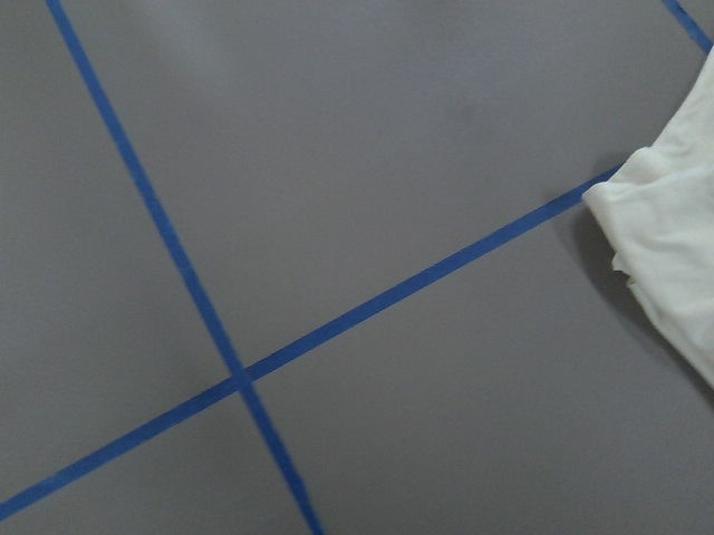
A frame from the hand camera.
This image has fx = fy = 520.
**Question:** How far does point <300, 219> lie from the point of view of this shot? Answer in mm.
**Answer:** 352 mm

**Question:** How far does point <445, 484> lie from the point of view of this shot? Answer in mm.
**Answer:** 314 mm

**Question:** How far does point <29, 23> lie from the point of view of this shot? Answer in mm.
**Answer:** 391 mm

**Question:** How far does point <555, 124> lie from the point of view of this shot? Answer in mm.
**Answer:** 358 mm

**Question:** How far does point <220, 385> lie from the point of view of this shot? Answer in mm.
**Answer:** 332 mm

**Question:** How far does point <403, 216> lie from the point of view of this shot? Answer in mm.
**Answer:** 349 mm

